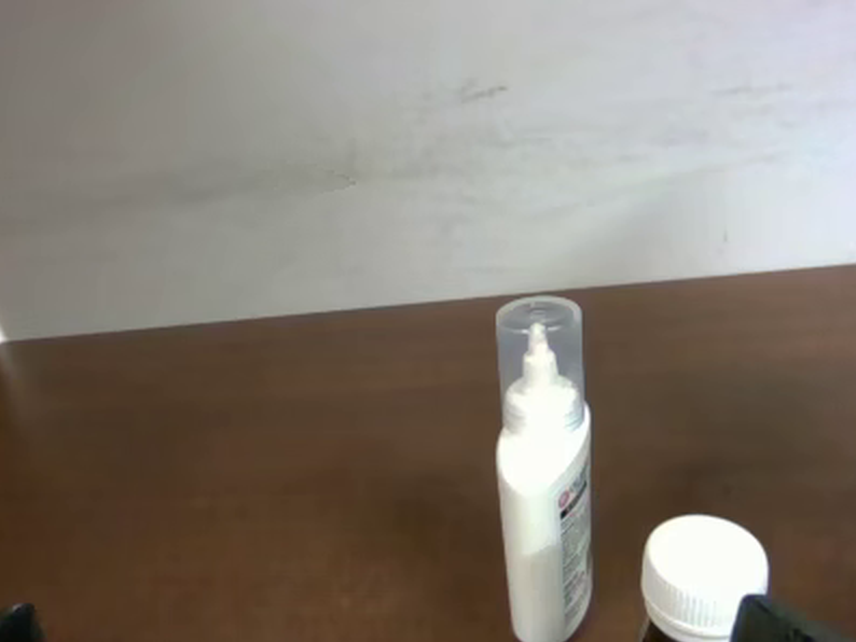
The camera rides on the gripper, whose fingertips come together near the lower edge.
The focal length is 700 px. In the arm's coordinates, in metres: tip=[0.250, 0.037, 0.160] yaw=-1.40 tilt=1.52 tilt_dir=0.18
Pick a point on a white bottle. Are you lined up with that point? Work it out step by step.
White bottle: pixel (544, 440)
Where the gripper would land if lowered straight down: below the image
Offset right in the image: about 0.043 m
Offset up in the image: about 0.140 m
Image right, in the arm's axes = (cos(yaw), sin(yaw)) = (cos(-1.40), sin(-1.40)) = (0.170, -0.985)
Image up, in the arm's axes = (-sin(yaw), cos(yaw)) = (0.985, 0.170)
Move = offset right * image right + offset up * image up = 0.043 * (0.170, -0.985) + 0.140 * (0.985, 0.170) = (0.145, -0.019) m
Goal = tip + move = (0.250, 0.037) + (0.145, -0.019) = (0.395, 0.018) m
Length of the move = sqrt(0.145^2 + (-0.019)^2) = 0.146 m
Lined up (within 0.02 m)? 0.146 >= 0.02, so no
